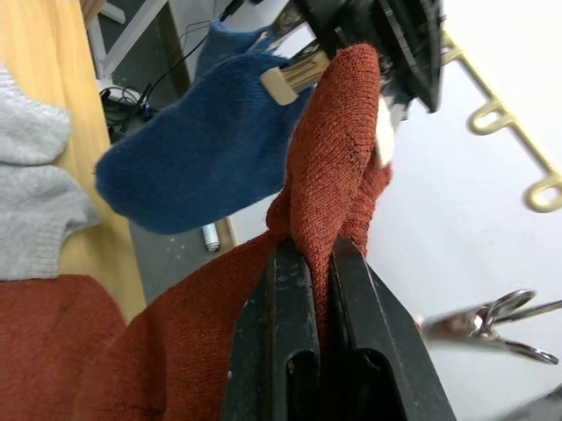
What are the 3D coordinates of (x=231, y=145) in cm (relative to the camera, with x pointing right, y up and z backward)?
(-2.8, 3.6, -19.3)

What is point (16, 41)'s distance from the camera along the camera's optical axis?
0.896ft

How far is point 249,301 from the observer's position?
6.9 cm

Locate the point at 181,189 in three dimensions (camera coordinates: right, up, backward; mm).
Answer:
(-66, 12, -223)

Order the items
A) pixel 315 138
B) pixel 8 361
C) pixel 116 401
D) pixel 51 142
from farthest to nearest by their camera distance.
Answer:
pixel 51 142, pixel 8 361, pixel 116 401, pixel 315 138

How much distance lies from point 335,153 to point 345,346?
0.04 m

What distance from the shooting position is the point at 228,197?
9.06 inches

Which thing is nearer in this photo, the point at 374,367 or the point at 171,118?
the point at 374,367

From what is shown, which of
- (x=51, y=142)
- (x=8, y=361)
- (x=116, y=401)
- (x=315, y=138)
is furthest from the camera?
(x=51, y=142)

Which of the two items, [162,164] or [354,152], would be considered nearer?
[354,152]

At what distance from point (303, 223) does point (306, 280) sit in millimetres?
14

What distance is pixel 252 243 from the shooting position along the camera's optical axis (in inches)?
4.08

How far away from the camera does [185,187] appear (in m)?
0.22

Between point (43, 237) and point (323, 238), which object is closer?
point (323, 238)

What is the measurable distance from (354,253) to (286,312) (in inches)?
0.93

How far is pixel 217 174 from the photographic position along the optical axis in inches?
8.33

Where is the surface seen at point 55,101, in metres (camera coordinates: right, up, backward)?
(-0.186, 0.089, -0.277)

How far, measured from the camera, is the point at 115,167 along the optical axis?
22.2 cm

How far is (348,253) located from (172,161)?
16.1 cm

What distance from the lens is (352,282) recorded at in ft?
0.23

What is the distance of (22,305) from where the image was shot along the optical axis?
0.20 m

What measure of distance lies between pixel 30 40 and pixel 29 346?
0.25m

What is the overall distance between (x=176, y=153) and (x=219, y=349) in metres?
0.14
